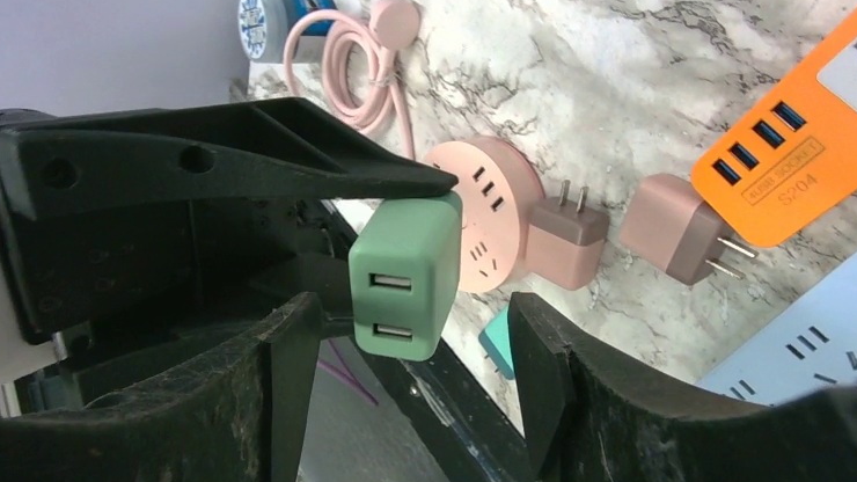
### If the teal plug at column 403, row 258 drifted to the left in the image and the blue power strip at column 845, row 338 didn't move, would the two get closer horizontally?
no

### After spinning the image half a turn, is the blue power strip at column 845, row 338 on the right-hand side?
no

